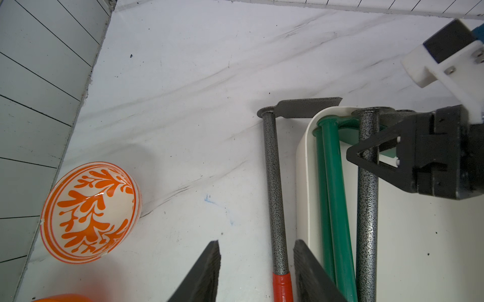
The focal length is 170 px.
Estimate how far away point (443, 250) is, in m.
0.260
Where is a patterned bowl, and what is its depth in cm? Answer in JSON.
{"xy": [91, 211], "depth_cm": 24.2}
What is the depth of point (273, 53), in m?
0.346
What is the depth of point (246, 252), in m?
0.255
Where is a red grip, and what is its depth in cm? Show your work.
Position in the image: (281, 281)
Edges: (273, 288), (291, 287)
Apparent span = sqrt((291 - 273)^2 + (288 - 287)^2) = 18 px
Real span ≈ 2.5 cm
Distance from the camera = focal length * real span / apparent span = 170 * 2.5 / 18 = 23.6 cm
